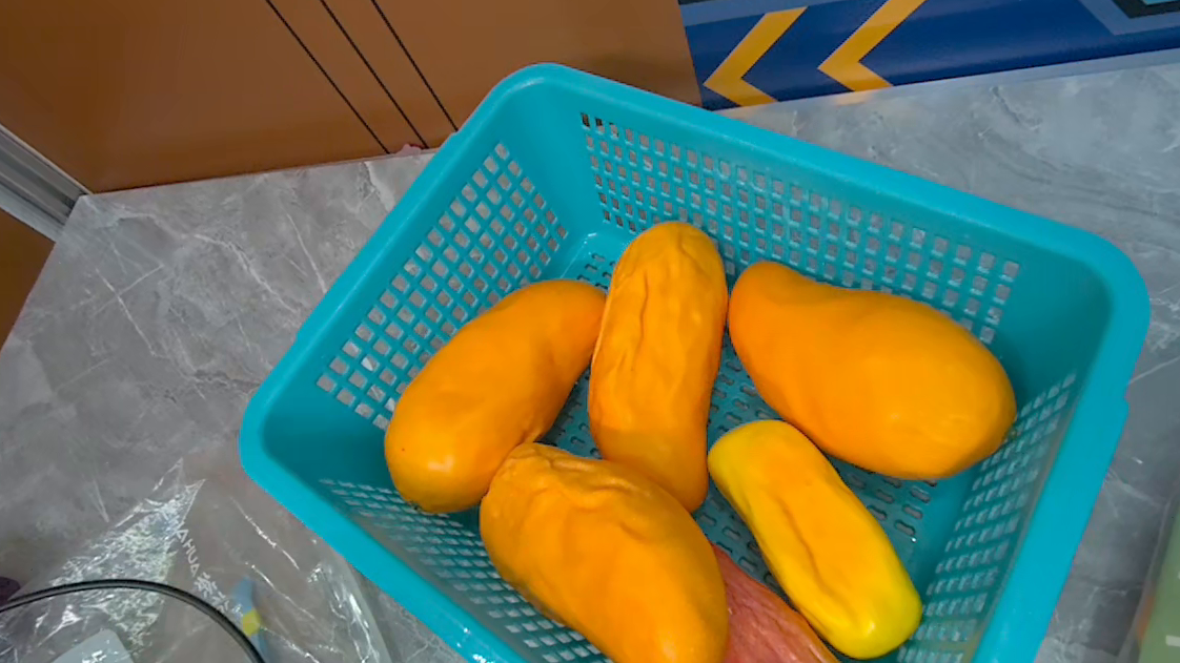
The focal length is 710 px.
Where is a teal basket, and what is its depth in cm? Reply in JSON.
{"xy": [574, 162], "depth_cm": 44.0}
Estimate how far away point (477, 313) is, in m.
0.44
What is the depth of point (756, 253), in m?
0.41
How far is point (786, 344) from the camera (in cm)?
35.5
